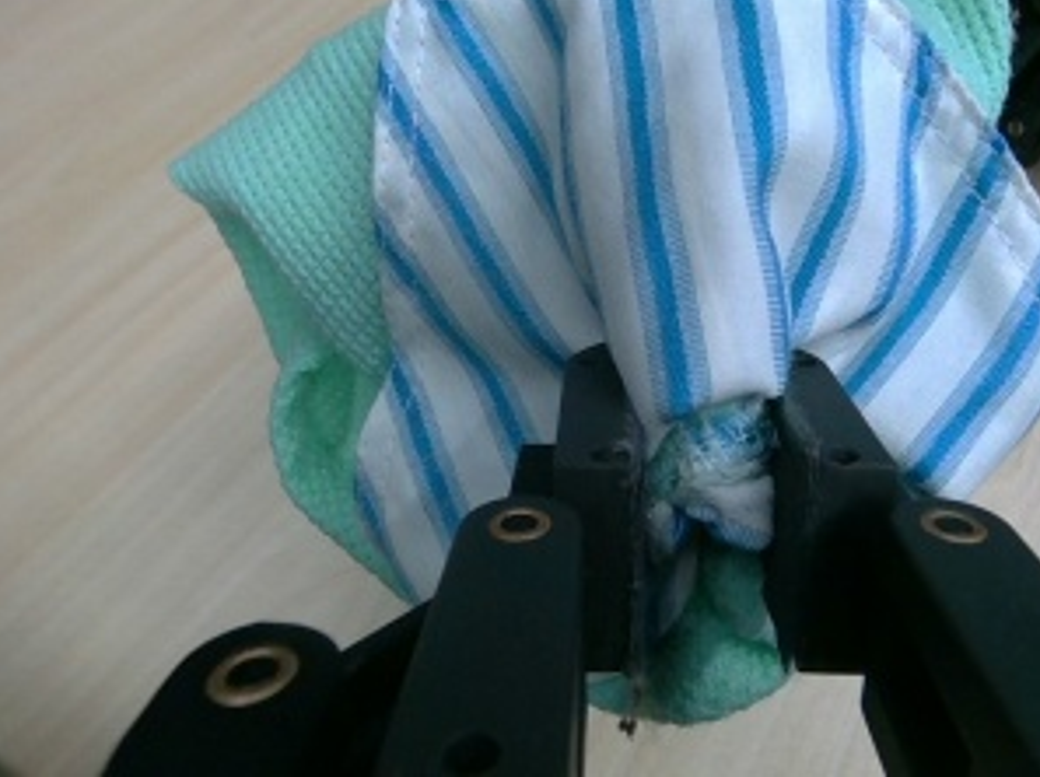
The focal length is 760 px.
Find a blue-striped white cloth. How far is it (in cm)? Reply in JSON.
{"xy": [702, 180], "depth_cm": 8.7}
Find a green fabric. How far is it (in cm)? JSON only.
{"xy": [274, 173], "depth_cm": 10.5}
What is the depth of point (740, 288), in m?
0.087
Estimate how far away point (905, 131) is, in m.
0.097
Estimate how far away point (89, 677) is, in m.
0.211
